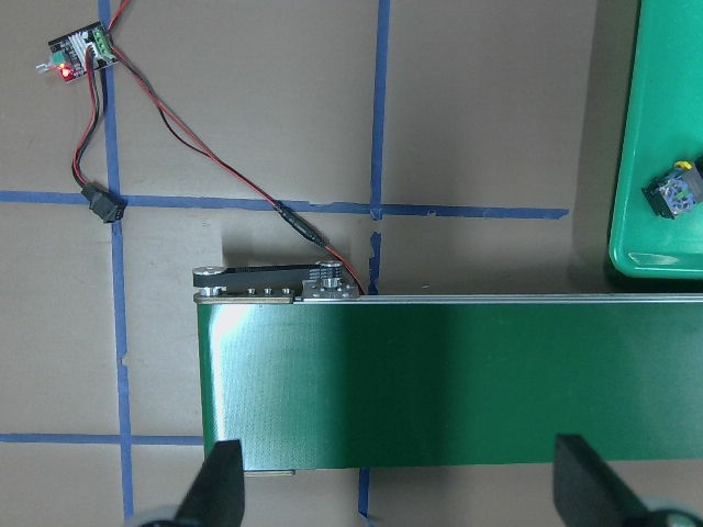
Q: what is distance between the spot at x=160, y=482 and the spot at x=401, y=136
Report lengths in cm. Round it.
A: Approx. 42 cm
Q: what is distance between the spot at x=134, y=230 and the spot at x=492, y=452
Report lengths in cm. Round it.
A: Approx. 38 cm
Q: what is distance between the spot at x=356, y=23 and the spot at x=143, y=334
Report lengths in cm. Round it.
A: Approx. 35 cm
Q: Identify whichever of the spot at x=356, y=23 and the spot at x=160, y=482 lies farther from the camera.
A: The spot at x=160, y=482
